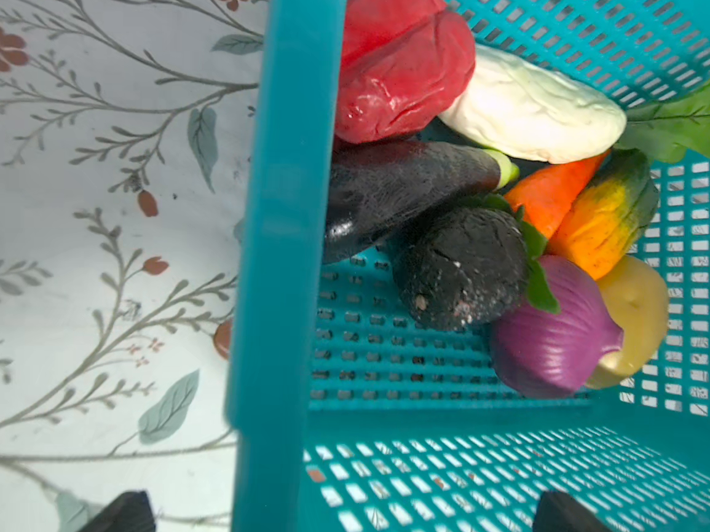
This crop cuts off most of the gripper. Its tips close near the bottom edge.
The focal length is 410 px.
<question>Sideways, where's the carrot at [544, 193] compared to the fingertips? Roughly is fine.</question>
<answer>Close to 12 cm right.</answer>
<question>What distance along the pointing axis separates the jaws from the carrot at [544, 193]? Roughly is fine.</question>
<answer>17 cm from the fingertips.</answer>
